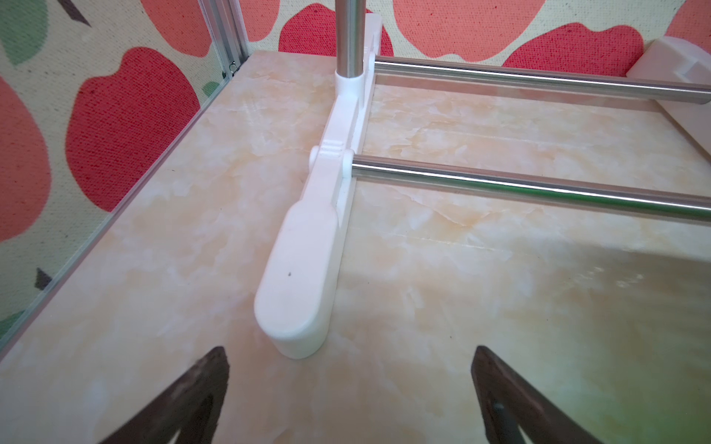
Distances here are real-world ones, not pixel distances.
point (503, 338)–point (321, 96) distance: 28.1 centimetres
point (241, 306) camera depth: 15.7 centimetres
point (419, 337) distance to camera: 14.9 centimetres
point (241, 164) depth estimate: 22.8 centimetres
